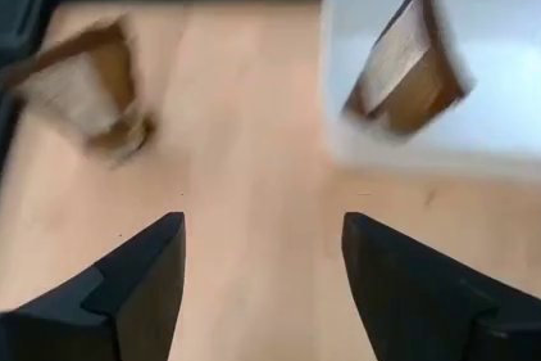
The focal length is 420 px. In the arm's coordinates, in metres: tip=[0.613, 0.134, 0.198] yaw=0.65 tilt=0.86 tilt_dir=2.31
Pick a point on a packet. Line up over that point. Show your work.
Packet: at (72, 81)
Spot straight below the gripper: (274, 331)
Offset right in the picture ≈ -0.114 m
Offset up in the picture ≈ 0.132 m
Picture right, in the arm's axes = (cos(yaw), sin(yaw)) = (cos(0.65), sin(0.65)) = (0.796, 0.605)
Picture up, in the arm's axes = (-sin(yaw), cos(yaw)) = (-0.605, 0.796)
Move = offset right × picture right + offset up × picture up = -0.114 × (0.796, 0.605) + 0.132 × (-0.605, 0.796) = (-0.171, 0.036) m
Target = tip + move = (0.613, 0.134) + (-0.171, 0.036) = (0.442, 0.170) m
Distance to move = √((-0.171)² + 0.036²) = 0.175 m
Lined up already (within 0.02 m)? 0.175 ≥ 0.02, so no
